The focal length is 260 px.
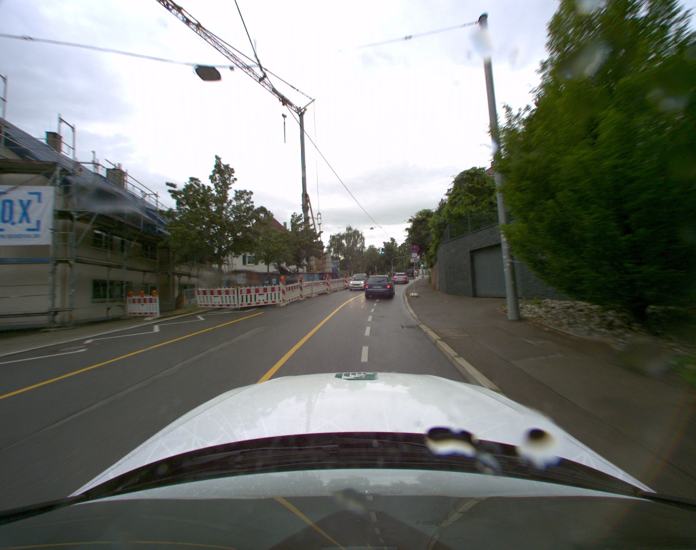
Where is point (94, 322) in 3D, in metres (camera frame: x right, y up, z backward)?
(-12.96, -2.42, -13.05)

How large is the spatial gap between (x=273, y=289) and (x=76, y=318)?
9.37 metres

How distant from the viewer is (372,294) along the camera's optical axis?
600 inches

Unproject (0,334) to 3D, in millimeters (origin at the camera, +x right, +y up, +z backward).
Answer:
(-13930, -2396, -10296)

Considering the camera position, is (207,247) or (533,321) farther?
(207,247)

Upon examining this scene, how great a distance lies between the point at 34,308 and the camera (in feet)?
37.9

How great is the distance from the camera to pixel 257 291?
42.1 feet

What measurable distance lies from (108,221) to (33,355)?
30.1ft

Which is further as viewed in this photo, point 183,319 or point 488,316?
point 183,319

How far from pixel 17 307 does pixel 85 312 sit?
2139 mm

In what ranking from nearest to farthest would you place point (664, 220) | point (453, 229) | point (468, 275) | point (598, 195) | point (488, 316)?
1. point (664, 220)
2. point (598, 195)
3. point (488, 316)
4. point (468, 275)
5. point (453, 229)

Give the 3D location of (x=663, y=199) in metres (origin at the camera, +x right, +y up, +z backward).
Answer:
(4.36, 1.03, -3.66)

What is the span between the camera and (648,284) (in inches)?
189

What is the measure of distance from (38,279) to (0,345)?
5.57 metres

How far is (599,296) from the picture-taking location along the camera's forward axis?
4.71 metres

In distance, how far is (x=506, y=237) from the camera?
18.6 ft

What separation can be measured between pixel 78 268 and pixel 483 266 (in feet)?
64.3

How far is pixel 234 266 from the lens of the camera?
3700cm

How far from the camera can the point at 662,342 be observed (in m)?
3.98

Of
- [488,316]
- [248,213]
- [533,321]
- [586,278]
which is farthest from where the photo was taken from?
[248,213]

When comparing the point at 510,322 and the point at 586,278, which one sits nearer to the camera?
the point at 586,278

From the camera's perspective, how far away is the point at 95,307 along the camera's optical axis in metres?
12.2

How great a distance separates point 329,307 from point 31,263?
12467 mm
